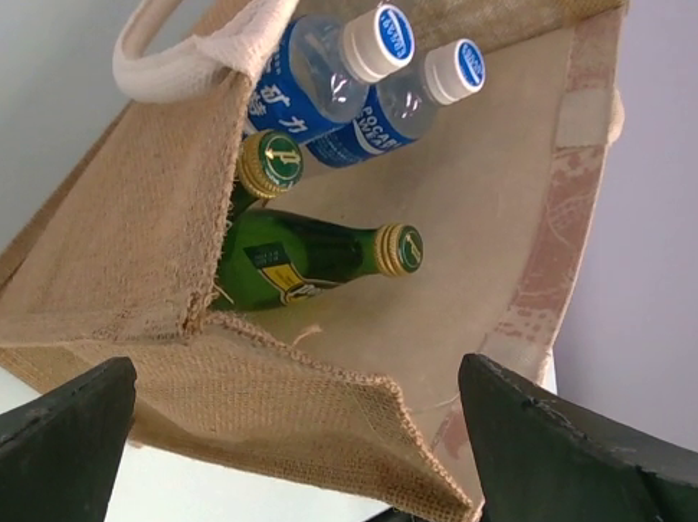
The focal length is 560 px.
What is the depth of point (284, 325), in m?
0.353
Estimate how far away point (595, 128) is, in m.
0.319
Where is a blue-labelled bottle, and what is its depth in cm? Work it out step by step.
Position in the image: (403, 102)
Opposite edges: (318, 162), (483, 57)
Span in the image = √((483 − 318)² + (162 − 57)²) = 196 px
Actual span ≈ 12.1 cm
Depth = focal length × actual span ÷ span in the image = 560 × 12.1 ÷ 196 = 34.6 cm
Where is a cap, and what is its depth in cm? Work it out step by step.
Position in the image: (377, 40)
Opposite edges: (346, 60), (409, 27)
Span in the image = √((409 − 346)² + (60 − 27)²) = 71 px
Actual span ≈ 3.5 cm
Depth = focal length × actual span ÷ span in the image = 560 × 3.5 ÷ 71 = 27.6 cm
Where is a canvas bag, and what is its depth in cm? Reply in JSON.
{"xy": [349, 409], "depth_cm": 20.0}
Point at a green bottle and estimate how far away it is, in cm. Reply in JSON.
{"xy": [282, 258], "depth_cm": 32.6}
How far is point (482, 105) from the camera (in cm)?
37.7
